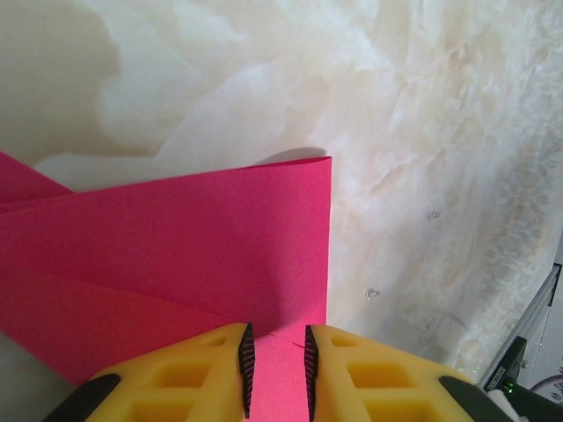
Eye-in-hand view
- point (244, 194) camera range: 0.081 m.
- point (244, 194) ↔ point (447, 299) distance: 0.175 m.
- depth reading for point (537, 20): 0.200 m.
